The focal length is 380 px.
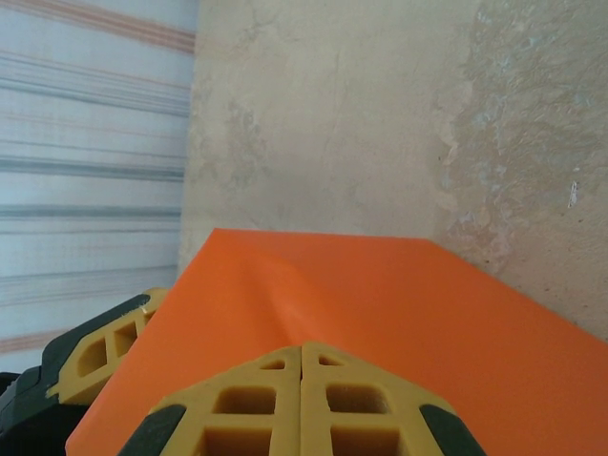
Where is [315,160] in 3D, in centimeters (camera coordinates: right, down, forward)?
(1.0, -6.1, 34.1)

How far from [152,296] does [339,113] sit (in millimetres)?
231

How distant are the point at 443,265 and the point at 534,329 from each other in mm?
54

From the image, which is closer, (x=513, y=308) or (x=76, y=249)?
(x=513, y=308)

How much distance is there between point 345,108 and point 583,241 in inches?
7.62

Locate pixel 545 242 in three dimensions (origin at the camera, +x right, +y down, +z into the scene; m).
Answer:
(0.122, 0.007, 0.188)

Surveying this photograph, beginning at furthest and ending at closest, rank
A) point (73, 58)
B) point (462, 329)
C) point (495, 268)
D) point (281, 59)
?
point (73, 58) > point (281, 59) > point (495, 268) > point (462, 329)

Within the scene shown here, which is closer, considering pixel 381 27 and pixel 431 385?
pixel 431 385

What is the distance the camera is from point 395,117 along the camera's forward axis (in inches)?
10.42

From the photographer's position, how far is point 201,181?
57.1 centimetres

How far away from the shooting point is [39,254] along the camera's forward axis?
59.4 cm

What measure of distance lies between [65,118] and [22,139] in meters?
0.065

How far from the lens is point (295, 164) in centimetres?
36.7

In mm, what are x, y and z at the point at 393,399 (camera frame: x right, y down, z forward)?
(16, 30, 66)

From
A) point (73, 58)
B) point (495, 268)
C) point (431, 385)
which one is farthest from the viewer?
point (73, 58)

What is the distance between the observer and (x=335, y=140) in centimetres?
31.8

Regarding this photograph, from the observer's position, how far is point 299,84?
359 mm

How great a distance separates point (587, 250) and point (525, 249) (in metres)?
0.027

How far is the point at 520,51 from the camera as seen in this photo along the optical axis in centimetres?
19.6

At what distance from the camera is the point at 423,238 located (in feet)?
0.809

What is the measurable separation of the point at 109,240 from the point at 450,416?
68.8 cm

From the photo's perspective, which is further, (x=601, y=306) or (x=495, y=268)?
(x=495, y=268)

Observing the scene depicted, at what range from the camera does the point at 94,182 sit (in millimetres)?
607
